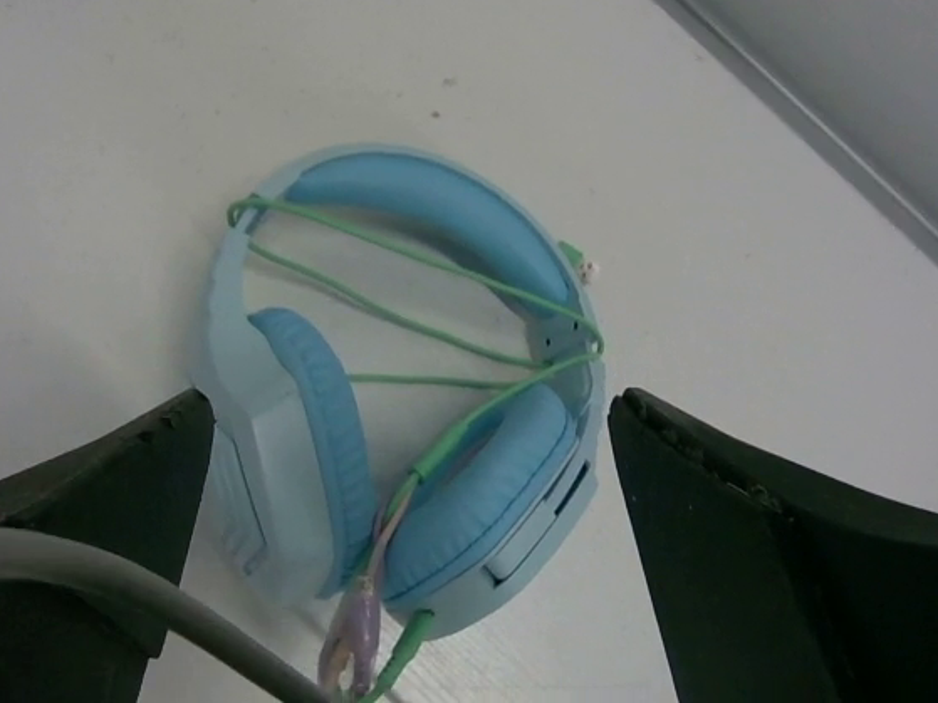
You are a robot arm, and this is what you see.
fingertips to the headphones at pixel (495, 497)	100 millimetres
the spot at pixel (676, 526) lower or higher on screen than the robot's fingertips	lower
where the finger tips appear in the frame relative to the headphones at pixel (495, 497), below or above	above
